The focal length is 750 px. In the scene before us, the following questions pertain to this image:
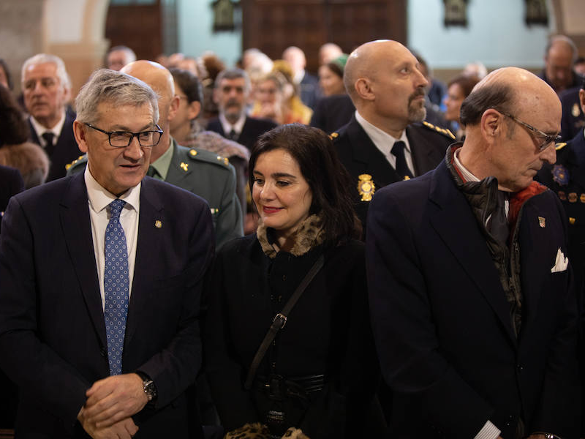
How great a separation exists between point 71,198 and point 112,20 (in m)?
12.6

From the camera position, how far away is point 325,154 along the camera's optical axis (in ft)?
8.11

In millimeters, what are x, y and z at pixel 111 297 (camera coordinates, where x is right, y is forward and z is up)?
(-542, 2255, -233)

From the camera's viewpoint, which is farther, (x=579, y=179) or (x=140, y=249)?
(x=579, y=179)

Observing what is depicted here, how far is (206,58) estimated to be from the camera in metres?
7.55

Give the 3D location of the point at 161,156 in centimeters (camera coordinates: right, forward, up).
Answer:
(-54, 313, 26)

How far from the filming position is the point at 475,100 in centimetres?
226

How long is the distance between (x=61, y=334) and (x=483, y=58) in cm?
1236

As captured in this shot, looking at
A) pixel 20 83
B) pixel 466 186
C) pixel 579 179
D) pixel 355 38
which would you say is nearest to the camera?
pixel 466 186

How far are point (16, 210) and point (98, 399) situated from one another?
24.4 inches

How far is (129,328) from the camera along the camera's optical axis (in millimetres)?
2242

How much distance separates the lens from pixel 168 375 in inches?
88.4

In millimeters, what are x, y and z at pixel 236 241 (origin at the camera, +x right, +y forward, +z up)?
(-186, 2497, -71)

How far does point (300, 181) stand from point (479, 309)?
695 millimetres

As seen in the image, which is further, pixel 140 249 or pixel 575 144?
pixel 575 144

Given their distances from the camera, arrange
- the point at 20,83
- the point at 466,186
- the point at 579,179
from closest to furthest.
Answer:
the point at 466,186
the point at 579,179
the point at 20,83

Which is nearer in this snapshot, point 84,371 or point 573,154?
point 84,371

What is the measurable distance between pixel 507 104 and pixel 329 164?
0.60 meters

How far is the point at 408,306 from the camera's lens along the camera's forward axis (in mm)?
2148

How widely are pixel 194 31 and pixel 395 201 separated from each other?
1269 cm

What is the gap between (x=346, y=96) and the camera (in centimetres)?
491

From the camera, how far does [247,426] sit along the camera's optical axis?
2304 mm

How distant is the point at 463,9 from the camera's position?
527 inches
